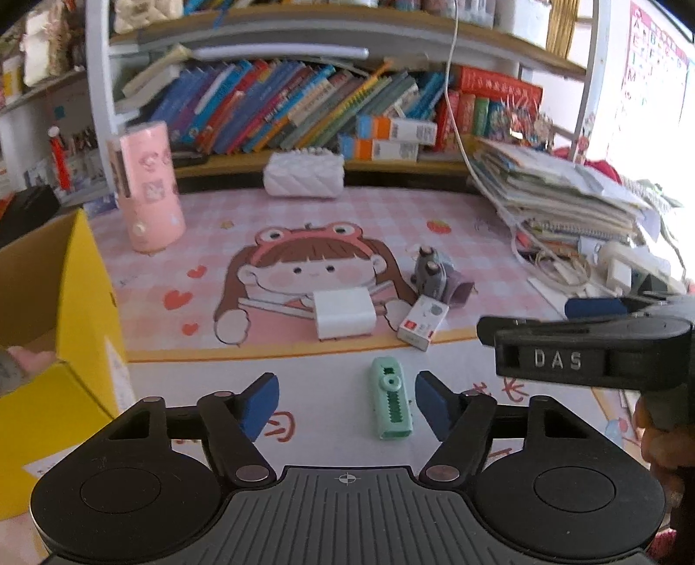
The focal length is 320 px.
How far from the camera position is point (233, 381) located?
24.1 cm

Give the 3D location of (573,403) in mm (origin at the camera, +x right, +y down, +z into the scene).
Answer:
(204, 95, 234)

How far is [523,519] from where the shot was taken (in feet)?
0.137

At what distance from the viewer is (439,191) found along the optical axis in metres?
0.560

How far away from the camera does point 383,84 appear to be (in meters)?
0.502

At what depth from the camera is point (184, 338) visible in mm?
270

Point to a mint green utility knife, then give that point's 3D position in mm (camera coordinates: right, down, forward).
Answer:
[390,404], at (29, 75, 222)

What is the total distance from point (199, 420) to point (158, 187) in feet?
1.162

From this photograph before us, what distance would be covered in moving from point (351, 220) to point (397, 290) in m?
0.158

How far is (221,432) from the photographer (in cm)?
7.4

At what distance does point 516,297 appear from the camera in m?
0.343

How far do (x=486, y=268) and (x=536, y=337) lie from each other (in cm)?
28.8

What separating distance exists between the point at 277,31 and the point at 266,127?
0.206 m

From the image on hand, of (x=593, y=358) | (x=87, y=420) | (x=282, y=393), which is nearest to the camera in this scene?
(x=593, y=358)

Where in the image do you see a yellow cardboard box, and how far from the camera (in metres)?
(74, 313), 0.145 metres

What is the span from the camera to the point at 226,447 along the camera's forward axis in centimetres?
6.7

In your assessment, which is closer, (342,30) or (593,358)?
(593,358)

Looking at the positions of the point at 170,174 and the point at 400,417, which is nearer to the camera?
the point at 400,417

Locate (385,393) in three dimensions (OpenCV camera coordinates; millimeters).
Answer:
(26, 67, 226)
